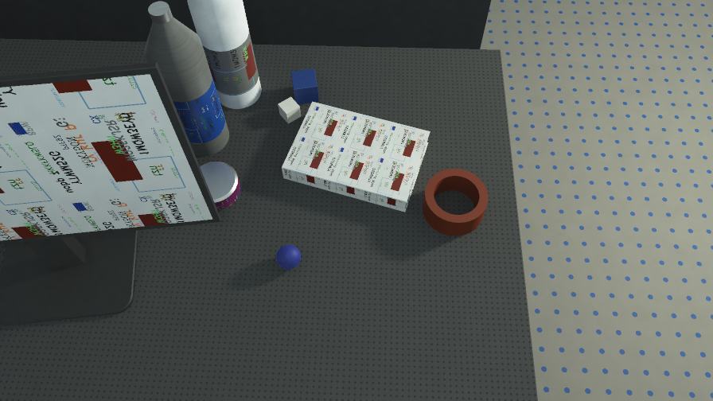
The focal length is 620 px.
Can you estimate how far the book at [356, 156] is from the block at [305, 86], in millimetres? Just the number.
Answer: 180
What's the depth to the ball at [288, 257], in millimetres? Just the number.
Answer: 991
Tell me the distance from the camera to the book at [356, 156]. (Unit: millimetres) Just the number.
Answer: 1093
Give me the direct distance from point [515, 149] to the ball at [288, 257]. (Unit: millimetres) Just the number.
Answer: 1207
2000 mm: is point [247, 95] farther than that from the camera?
Answer: no
how far away is point [225, 68] from the can at [221, 183]
(Unit: millimetres) Just the number.
Answer: 206
Is the camera more than 670 mm away from the block at [305, 86]?
Answer: yes
